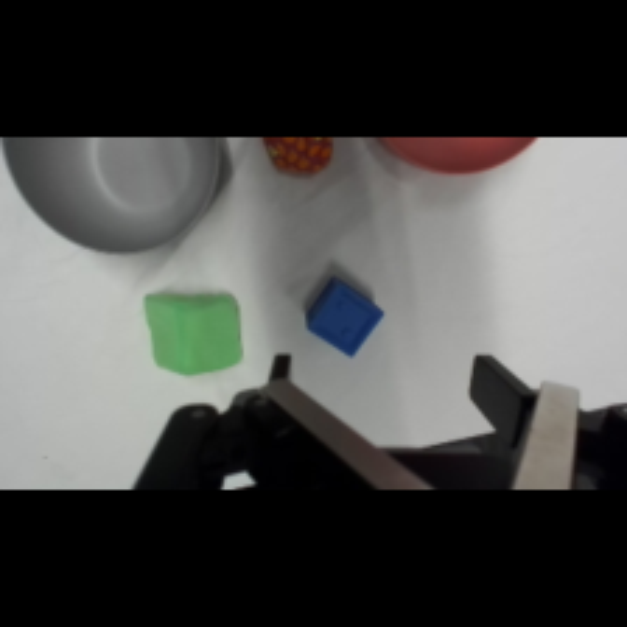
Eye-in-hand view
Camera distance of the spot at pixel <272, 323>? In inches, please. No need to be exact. 15
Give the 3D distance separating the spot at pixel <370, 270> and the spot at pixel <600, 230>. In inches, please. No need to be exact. 10
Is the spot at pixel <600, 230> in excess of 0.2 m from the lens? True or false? True.
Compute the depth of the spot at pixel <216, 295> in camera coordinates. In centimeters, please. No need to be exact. 37
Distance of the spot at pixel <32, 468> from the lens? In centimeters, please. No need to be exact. 41
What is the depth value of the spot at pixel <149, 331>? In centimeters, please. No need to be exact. 38
